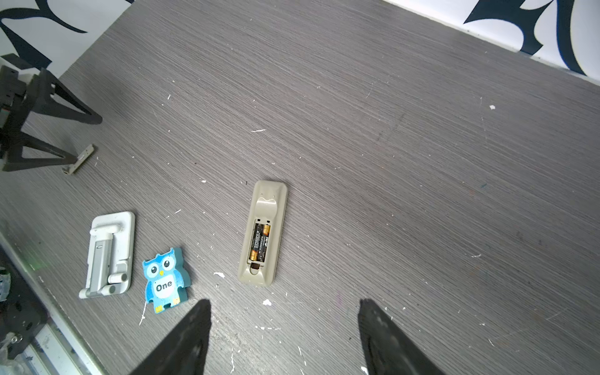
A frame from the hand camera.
**Of the two, the remote control at (262, 233) and the spot at pixel (198, 71), which is closest to the camera?
A: the spot at pixel (198, 71)
B: the remote control at (262, 233)**
B

**Not the pixel distance, the real one: how far is the spot at pixel (200, 103) from the remote control at (262, 233)?
A: 374 mm
B: 251 mm
C: 169 mm
D: 557 mm**
B

**I want the one farther from the camera, the spot at pixel (200, 103) or the spot at pixel (253, 196).
A: the spot at pixel (200, 103)
B: the spot at pixel (253, 196)**
A

**The spot at pixel (371, 109) or the spot at pixel (271, 285): which one is farther away from the camera?
A: the spot at pixel (371, 109)
B: the spot at pixel (271, 285)**
A

**Which object lies further away from the lens, the spot at pixel (465, 302) or the spot at pixel (426, 163)?
A: the spot at pixel (465, 302)
B: the spot at pixel (426, 163)**
B

